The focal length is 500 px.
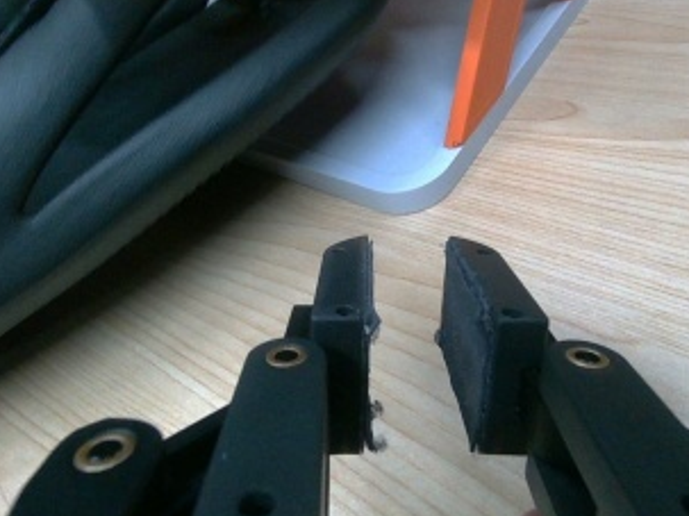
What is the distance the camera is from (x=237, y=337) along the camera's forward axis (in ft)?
0.59

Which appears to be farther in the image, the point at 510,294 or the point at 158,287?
the point at 158,287

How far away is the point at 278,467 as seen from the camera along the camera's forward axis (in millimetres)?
51

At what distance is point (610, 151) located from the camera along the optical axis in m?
0.18

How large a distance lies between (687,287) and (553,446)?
4.13 inches

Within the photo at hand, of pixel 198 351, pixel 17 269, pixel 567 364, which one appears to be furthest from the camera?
pixel 198 351

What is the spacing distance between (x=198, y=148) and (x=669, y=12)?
0.721 feet

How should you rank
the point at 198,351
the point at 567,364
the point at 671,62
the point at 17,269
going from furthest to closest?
the point at 671,62, the point at 198,351, the point at 17,269, the point at 567,364

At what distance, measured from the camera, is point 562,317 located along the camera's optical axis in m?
0.15

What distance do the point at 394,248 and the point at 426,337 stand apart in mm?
39

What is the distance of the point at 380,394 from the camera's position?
0.15 meters

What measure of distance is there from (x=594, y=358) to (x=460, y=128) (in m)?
0.13

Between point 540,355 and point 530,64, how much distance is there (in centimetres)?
18.0

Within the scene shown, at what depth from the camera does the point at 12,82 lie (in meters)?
0.14

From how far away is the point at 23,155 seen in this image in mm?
144

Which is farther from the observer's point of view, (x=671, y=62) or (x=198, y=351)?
(x=671, y=62)

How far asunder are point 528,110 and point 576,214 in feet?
0.20

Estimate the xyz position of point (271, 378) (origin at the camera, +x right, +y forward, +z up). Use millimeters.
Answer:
(-9, 65, -16)

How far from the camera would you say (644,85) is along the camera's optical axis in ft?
0.65

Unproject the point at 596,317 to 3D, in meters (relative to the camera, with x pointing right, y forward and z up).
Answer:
(0.076, 0.147, -0.018)

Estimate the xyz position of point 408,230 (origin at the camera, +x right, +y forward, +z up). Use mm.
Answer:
(24, 187, 10)

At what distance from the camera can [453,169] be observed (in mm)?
188

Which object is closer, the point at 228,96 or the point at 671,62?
the point at 228,96
